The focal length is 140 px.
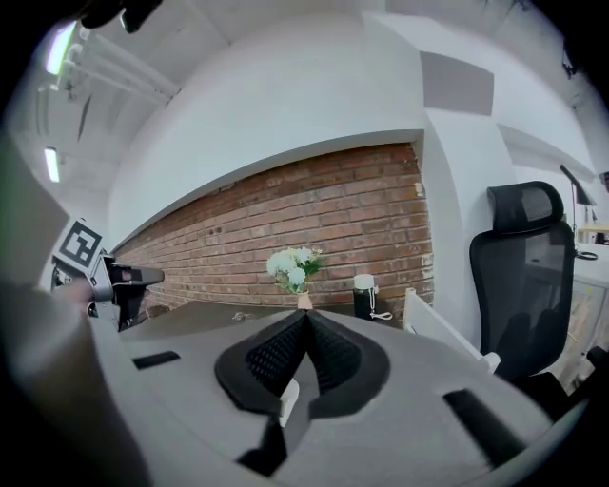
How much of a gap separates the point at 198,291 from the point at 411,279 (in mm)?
1264

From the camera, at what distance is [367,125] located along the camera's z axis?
418 mm

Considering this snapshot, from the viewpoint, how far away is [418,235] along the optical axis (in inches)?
20.27

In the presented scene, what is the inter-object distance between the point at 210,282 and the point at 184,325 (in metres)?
0.333

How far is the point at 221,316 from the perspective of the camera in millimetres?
608

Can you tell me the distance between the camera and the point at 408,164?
50.8 cm

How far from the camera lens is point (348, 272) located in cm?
59.6

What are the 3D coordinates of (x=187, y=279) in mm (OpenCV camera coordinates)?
(-867, 293, 871)

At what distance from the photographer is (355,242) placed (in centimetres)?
58.5

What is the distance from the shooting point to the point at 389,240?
54.8cm

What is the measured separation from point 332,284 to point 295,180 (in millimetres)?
505

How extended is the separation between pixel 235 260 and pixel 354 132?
809 millimetres

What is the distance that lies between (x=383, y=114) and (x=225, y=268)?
105.6cm

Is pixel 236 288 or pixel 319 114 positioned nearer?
pixel 319 114

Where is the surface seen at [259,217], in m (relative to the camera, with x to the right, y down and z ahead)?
(-0.229, -0.111, 0.693)

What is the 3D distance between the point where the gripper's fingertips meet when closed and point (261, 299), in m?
0.694

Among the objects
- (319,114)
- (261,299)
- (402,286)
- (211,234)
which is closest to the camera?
(319,114)

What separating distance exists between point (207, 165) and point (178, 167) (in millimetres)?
331

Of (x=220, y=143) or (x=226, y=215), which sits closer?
(x=220, y=143)

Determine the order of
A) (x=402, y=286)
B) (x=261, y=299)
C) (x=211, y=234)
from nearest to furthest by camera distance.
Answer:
(x=402, y=286), (x=261, y=299), (x=211, y=234)

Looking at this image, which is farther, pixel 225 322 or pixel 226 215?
pixel 226 215

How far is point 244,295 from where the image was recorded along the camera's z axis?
73.6 cm

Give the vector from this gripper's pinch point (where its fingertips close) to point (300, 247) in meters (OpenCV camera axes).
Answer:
(-0.016, -0.016, 0.540)

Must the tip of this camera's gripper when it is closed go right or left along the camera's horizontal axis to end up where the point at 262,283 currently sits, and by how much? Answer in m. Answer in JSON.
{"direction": "left", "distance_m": 0.214}

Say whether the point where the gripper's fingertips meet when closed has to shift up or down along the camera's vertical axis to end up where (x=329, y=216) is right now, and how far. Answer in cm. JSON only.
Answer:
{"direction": "up", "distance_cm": 15.3}

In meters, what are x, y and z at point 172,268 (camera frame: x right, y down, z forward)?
(-1.095, 0.241, 0.928)

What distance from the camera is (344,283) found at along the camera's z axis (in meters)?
0.601
